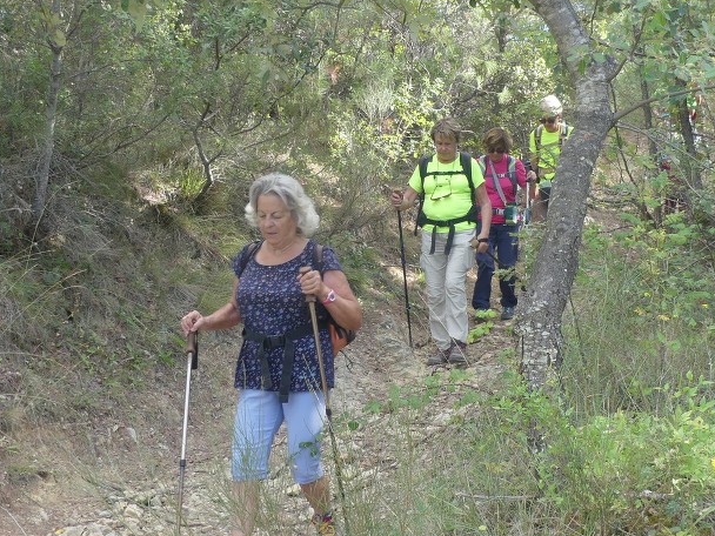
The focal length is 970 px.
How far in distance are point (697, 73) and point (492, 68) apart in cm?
938

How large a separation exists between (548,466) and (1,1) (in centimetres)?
577

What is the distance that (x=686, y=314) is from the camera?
5.90m

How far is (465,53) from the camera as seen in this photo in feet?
45.0

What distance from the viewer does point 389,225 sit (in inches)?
512

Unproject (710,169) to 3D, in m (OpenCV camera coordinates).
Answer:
(2.66, -0.74, 7.24)

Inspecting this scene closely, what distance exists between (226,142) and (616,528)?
6.65 m

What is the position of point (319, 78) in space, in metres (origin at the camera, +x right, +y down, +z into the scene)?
(-0.38, -1.92, 9.93)

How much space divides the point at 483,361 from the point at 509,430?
3.76m

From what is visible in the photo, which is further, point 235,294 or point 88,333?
point 88,333

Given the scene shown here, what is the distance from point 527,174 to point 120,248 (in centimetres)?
392

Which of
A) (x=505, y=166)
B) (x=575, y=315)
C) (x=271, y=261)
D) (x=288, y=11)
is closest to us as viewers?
(x=271, y=261)

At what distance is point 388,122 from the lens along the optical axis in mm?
12381

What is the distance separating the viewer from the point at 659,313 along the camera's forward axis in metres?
5.70

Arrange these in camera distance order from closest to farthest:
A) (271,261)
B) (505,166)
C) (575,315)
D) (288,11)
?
(271,261) < (575,315) < (288,11) < (505,166)

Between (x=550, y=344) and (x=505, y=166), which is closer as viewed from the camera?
(x=550, y=344)

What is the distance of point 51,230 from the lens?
825 cm

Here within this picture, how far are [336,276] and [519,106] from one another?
32.2 feet

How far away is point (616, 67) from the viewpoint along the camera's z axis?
5.05 metres

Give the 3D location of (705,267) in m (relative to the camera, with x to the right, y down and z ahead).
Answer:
(2.80, 0.00, 7.74)

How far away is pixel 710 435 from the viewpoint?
3.97 m

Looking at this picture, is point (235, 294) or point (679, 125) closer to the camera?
point (235, 294)

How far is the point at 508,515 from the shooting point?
4309 millimetres
